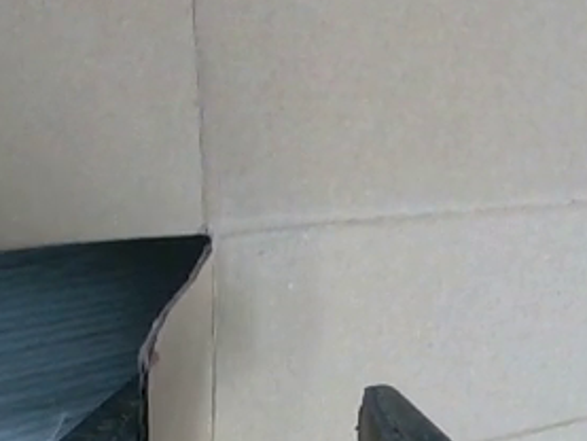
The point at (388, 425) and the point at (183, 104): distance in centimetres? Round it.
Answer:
7 cm
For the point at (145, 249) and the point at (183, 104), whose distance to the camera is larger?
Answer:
the point at (145, 249)
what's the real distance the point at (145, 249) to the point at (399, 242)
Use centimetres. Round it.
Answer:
6 cm
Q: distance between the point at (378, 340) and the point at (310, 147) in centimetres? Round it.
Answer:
5 cm
